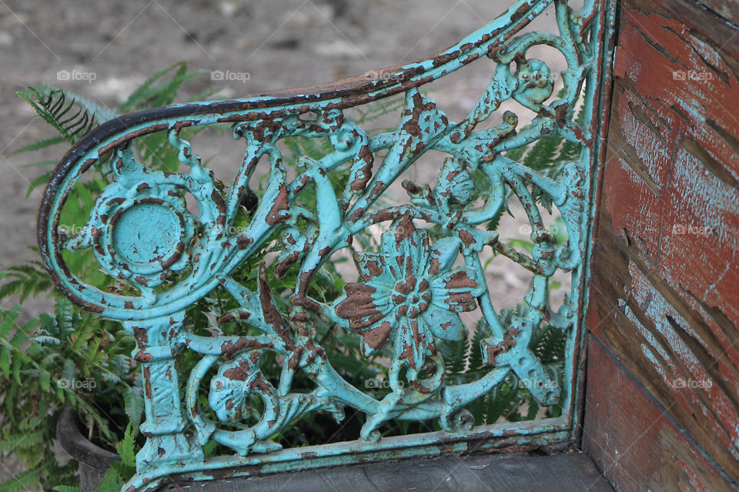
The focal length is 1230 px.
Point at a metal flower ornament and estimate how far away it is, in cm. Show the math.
Location: (409, 294)
Endpoints: (363, 351), (456, 237)
Size in pixels = sqrt((456 - 363)**2 + (351 - 237)**2) = 147 px
Real size ~ 11.4 cm
Distance = focal length * real size / size in pixels = 1230 * 11.4 / 147 = 95.4 cm
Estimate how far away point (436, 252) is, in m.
0.96
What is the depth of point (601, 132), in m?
0.95
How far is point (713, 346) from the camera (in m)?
0.85
